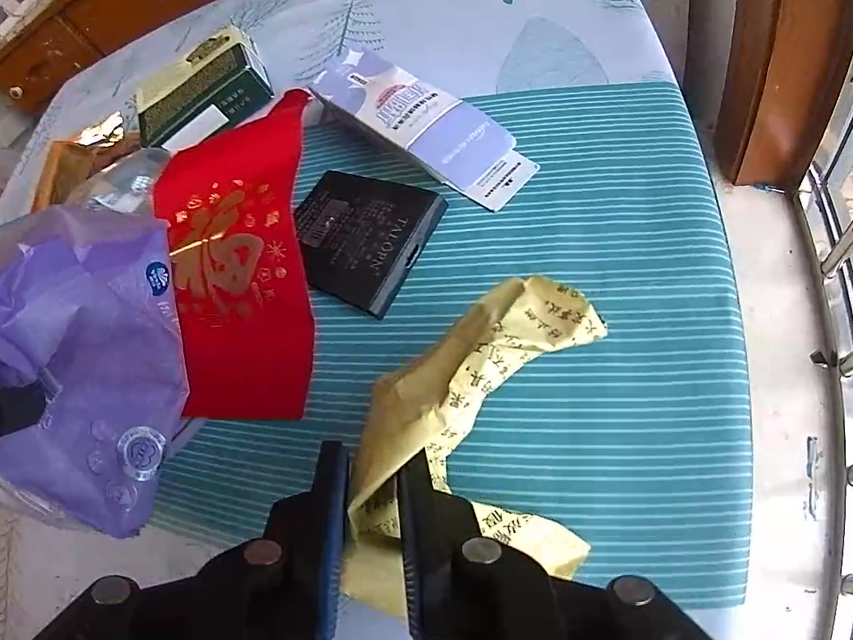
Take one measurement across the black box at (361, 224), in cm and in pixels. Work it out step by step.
Physical size ≈ 5.9 cm
Edges: (323, 293), (387, 180)
Size in pixels = √((387 - 323)² + (293 - 180)²) = 130 px
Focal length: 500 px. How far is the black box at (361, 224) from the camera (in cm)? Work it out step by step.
Distance = focal length × physical size / size in pixels = 500 × 5.9 / 130 = 22.7 cm
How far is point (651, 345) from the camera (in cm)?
15.9
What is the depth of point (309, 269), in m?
0.222
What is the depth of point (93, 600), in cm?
6.0
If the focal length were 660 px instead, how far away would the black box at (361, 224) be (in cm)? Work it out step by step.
Distance = focal length × physical size / size in pixels = 660 × 5.9 / 130 = 30.0 cm
